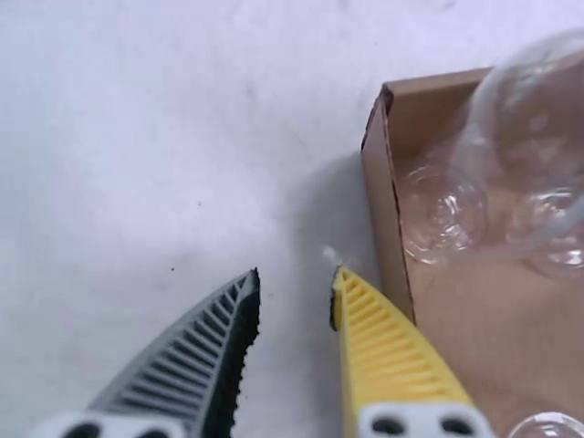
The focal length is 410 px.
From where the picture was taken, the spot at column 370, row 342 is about 9.8 centimeters away.
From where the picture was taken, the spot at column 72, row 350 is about 14.7 centimeters away.
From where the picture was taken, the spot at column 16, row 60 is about 16.2 centimeters away.
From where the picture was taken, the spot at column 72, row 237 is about 15.2 centimeters away.
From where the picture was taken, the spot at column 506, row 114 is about 13.7 centimeters away.
